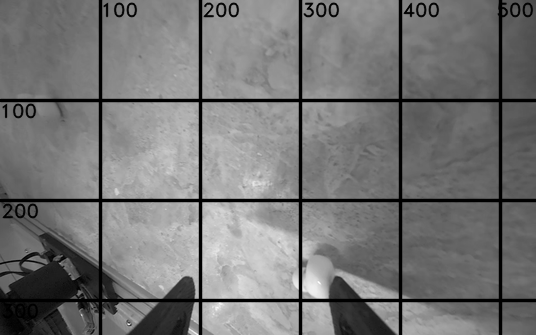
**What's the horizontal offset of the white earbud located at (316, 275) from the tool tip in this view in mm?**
right 33 mm

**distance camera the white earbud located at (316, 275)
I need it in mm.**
104 mm

